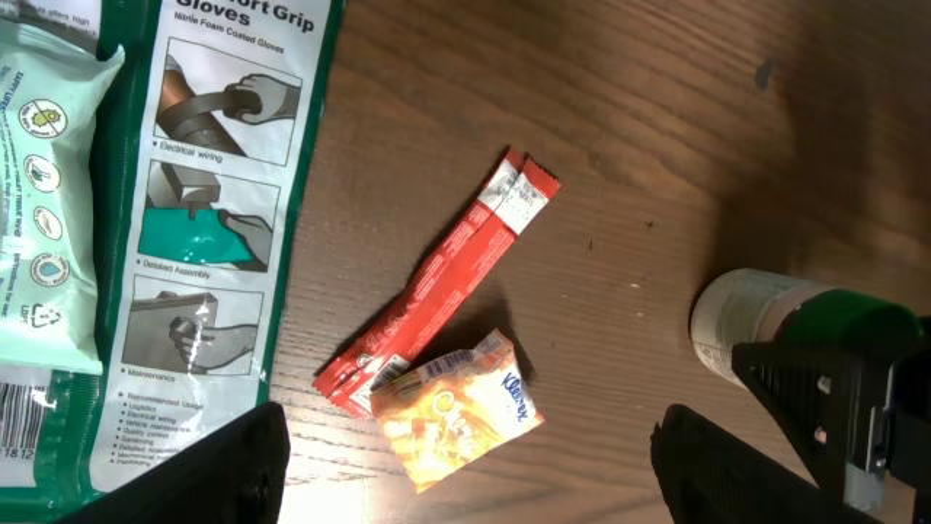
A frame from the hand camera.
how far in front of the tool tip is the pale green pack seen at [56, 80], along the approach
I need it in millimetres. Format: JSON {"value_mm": 97}
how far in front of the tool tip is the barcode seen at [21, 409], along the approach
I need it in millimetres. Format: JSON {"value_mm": 74}
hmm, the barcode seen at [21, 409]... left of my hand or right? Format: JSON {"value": "left"}
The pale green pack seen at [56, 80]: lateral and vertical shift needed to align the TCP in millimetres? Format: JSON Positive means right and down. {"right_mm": -138, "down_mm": -58}
